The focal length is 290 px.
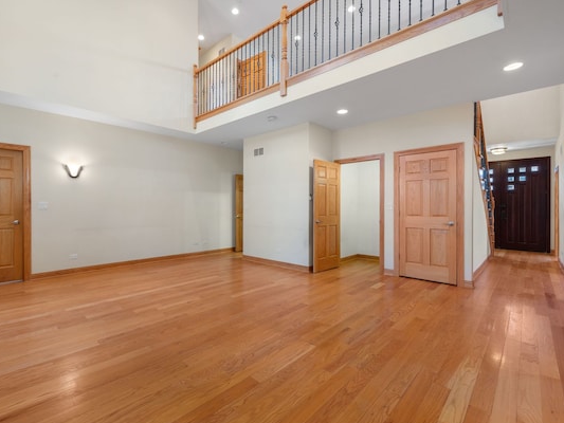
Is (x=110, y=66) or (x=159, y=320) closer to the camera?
(x=159, y=320)

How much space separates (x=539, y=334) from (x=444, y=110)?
330 cm

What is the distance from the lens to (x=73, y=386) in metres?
1.82

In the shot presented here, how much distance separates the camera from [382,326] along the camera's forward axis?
2.92m

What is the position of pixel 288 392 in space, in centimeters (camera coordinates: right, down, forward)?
(3, 115, 184)

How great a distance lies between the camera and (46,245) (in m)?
4.52

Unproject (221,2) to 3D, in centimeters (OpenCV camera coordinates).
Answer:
(-142, -485, 648)

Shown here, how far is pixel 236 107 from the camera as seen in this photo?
502 centimetres

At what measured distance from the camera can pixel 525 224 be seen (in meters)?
7.88

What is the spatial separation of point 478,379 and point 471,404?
35cm

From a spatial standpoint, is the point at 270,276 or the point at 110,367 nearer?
the point at 110,367

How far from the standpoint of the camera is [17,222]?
169 inches

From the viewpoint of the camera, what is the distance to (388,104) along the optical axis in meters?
4.39

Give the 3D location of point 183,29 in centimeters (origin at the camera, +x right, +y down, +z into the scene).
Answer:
(-211, -388, 589)

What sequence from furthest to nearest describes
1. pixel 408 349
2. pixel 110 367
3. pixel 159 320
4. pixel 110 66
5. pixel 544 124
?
1. pixel 544 124
2. pixel 110 66
3. pixel 159 320
4. pixel 408 349
5. pixel 110 367

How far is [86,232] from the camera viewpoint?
4993mm

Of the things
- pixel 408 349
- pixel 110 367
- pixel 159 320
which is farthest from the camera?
pixel 159 320

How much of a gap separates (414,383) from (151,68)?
6.14m

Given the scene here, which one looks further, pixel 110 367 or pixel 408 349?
pixel 408 349

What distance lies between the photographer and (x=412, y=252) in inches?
194

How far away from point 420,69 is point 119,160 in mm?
5230

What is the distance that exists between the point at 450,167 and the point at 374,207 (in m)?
2.22

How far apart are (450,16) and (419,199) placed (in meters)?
2.70
